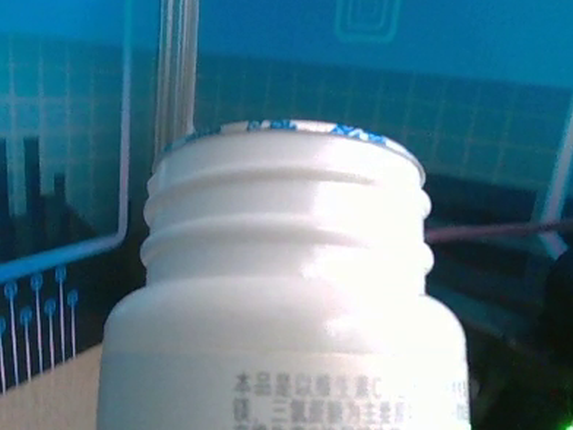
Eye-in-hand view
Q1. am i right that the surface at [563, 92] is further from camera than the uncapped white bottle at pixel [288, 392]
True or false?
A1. true

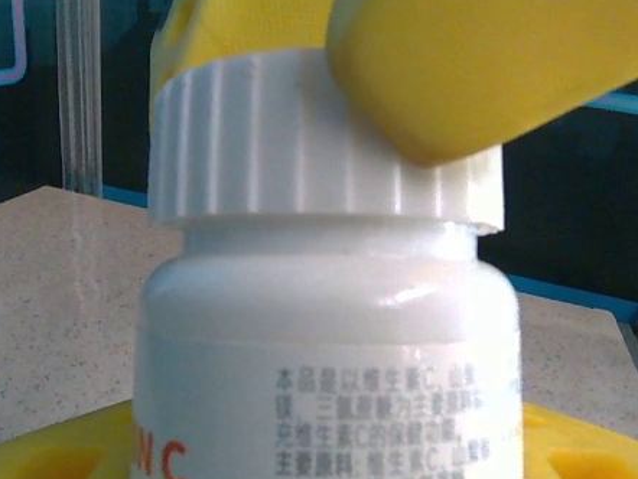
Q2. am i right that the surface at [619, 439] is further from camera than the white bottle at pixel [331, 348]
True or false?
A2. true

